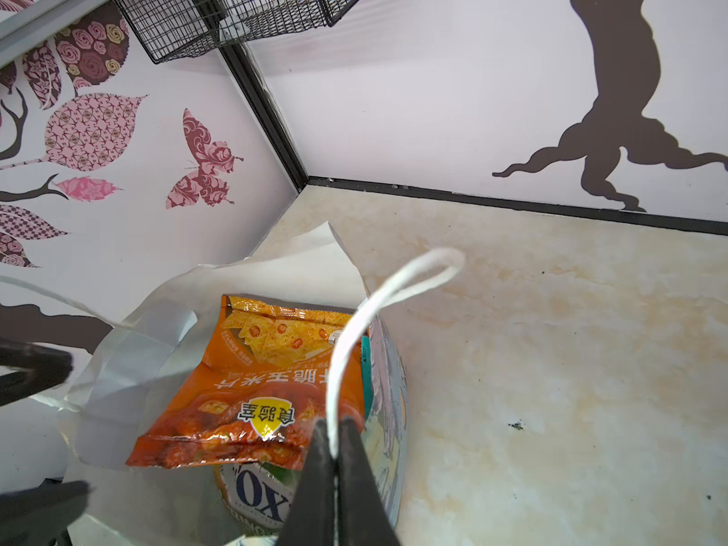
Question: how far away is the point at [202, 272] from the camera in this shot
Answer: Approximately 23.3 cm.

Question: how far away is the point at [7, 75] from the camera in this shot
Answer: Approximately 34.1 cm.

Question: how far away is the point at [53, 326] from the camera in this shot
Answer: Approximately 44.7 cm.

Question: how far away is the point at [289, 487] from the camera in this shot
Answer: Approximately 18.8 cm.

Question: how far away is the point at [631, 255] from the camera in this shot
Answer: Approximately 41.3 cm.

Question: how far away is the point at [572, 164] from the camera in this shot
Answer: Approximately 46.3 cm.

